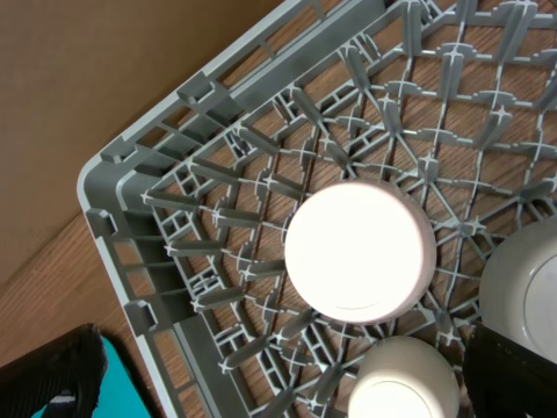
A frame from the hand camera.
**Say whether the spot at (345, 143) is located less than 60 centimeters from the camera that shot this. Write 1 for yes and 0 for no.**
1

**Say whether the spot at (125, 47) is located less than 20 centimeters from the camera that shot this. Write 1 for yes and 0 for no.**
0

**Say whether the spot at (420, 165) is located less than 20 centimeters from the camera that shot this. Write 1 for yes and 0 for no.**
0

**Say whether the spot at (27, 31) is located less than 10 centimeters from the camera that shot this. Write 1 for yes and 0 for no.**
0

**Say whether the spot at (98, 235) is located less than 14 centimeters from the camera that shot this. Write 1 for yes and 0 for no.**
0

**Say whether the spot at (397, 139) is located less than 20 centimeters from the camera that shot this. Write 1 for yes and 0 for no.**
0

